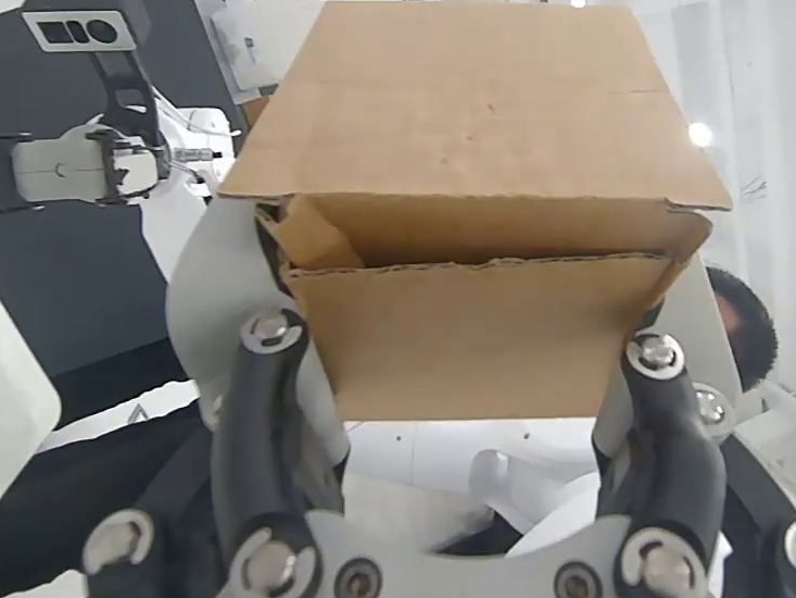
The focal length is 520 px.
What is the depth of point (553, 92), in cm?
10.4
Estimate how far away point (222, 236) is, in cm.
9.2
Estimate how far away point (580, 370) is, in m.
0.117
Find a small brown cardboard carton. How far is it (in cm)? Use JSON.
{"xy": [478, 190], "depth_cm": 8.3}
